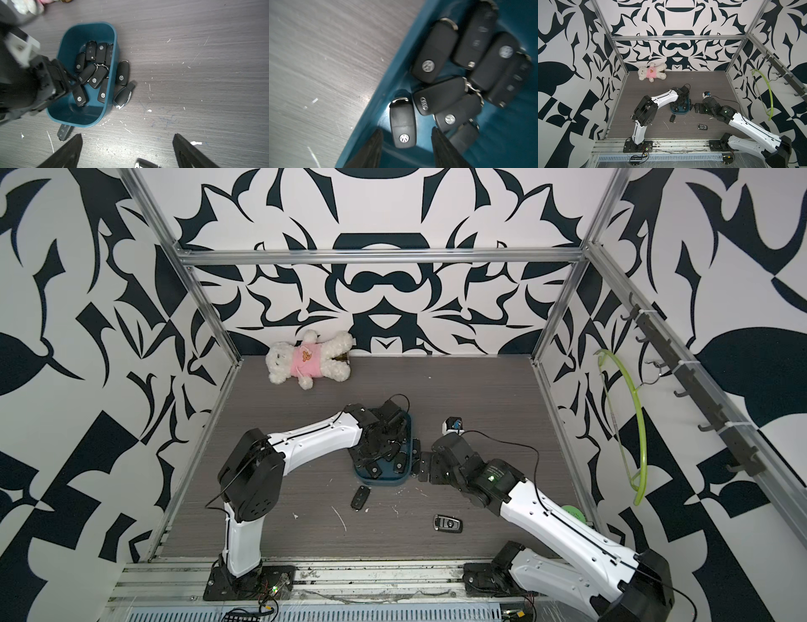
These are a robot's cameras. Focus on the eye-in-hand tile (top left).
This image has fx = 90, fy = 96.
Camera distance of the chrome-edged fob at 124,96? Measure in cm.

Around 24.8cm.

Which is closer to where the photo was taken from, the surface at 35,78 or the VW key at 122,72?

The surface at 35,78.

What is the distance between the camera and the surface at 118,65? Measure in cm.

Around 26.9cm.

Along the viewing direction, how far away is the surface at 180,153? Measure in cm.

Around 8.3cm.

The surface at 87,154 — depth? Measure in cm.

Around 25.6cm.

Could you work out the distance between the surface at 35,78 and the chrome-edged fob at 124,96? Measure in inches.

Around 6.7in.

